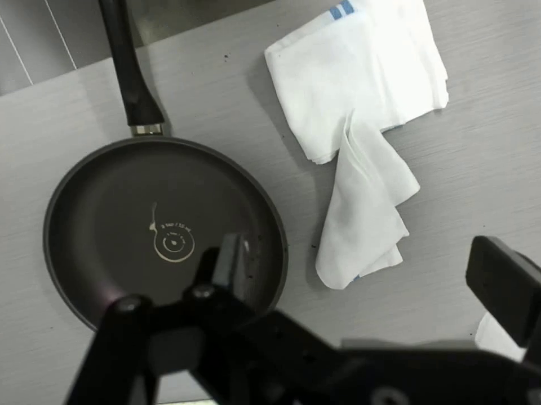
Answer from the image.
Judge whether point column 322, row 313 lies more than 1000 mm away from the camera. no
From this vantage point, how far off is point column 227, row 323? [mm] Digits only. 101
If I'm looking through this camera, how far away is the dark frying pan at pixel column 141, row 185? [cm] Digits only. 56.1
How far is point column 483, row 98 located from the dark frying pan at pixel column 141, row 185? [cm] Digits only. 45.4
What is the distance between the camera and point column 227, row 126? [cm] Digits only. 53.3
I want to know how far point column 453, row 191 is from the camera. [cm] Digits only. 54.9
